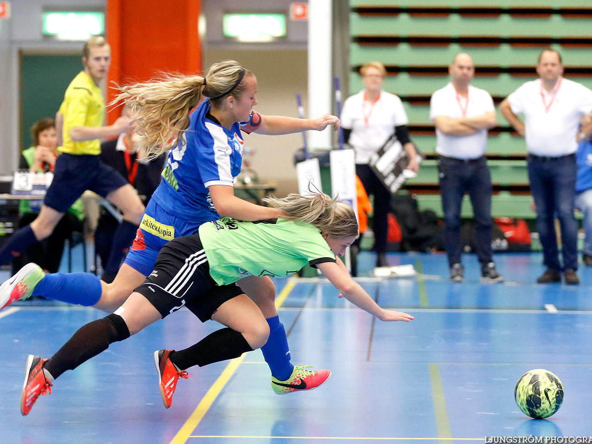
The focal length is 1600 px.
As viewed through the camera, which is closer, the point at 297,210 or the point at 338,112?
the point at 297,210

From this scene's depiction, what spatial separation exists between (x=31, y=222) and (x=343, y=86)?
11.5 meters

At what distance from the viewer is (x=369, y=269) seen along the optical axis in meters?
17.5

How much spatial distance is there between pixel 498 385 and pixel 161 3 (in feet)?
64.2

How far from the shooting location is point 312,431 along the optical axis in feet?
21.2

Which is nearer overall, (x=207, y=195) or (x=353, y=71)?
(x=207, y=195)

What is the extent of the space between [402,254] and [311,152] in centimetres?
407

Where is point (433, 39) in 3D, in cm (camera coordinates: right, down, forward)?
(192, -255, 2238)

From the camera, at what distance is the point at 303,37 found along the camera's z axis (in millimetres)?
31410

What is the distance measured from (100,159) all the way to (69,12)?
17.8 meters

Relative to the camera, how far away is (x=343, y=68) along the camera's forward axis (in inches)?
977

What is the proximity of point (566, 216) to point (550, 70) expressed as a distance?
138 cm

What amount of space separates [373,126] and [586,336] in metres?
6.31

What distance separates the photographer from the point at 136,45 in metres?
26.6

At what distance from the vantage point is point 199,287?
6.72 m

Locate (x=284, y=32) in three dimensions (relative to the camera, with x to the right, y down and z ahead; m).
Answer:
(-0.22, -3.72, 31.41)

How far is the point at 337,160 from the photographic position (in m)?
15.3

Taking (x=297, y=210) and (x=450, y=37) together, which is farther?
(x=450, y=37)

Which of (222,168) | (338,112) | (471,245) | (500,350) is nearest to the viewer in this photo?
(222,168)

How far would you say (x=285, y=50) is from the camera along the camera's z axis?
34.3 m

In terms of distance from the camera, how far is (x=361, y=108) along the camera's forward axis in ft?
54.2

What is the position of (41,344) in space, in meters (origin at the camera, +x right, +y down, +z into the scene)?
(-1.58, 0.76, 9.92)

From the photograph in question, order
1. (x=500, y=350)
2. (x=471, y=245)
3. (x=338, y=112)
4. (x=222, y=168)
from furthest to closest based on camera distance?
(x=471, y=245), (x=338, y=112), (x=500, y=350), (x=222, y=168)
